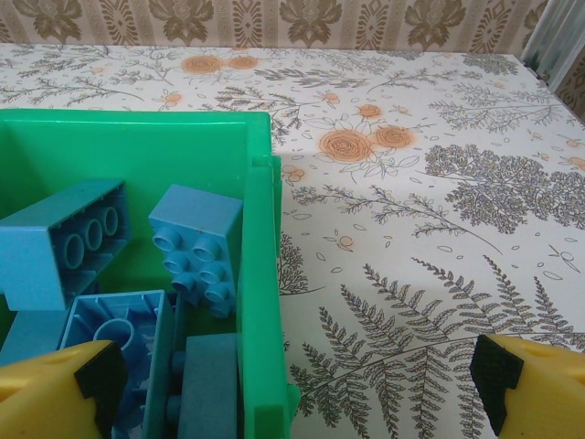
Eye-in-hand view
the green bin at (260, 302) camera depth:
9.7 cm.
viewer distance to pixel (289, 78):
34.0 cm.
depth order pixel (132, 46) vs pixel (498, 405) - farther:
Pixel (132, 46).
